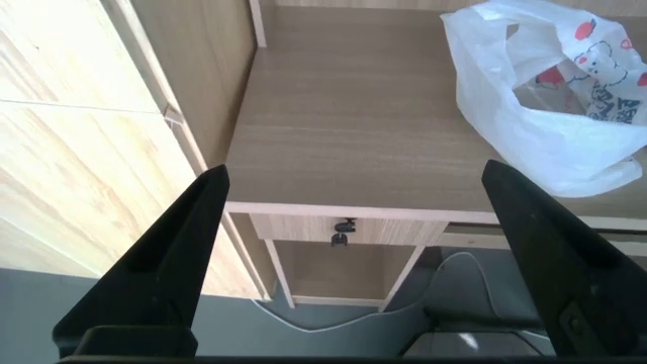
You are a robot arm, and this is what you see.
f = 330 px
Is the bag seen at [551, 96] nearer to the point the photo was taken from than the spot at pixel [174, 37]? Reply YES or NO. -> NO
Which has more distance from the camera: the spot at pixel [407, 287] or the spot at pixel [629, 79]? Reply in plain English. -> The spot at pixel [407, 287] is further.
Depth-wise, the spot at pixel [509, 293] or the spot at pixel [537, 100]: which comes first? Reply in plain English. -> The spot at pixel [537, 100] sits closer.
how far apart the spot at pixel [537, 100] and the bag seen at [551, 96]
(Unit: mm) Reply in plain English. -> About 29 millimeters apart.
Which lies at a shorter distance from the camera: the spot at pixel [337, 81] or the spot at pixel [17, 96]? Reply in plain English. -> It looks like the spot at pixel [17, 96] is nearer.
